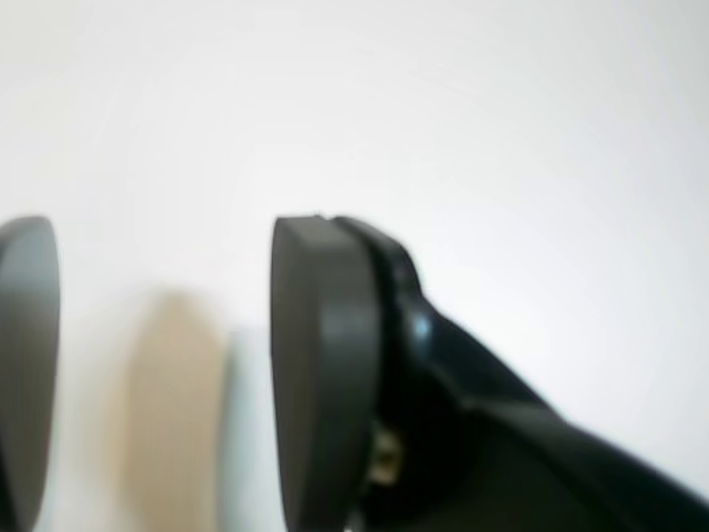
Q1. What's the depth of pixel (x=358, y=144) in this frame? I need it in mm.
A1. 171

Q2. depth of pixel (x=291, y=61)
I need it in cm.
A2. 17.1

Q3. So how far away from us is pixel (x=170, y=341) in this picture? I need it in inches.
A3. 5.9

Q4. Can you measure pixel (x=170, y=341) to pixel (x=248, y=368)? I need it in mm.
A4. 17

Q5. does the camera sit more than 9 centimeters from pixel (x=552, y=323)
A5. yes

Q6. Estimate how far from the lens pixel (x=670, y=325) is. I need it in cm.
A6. 18.5

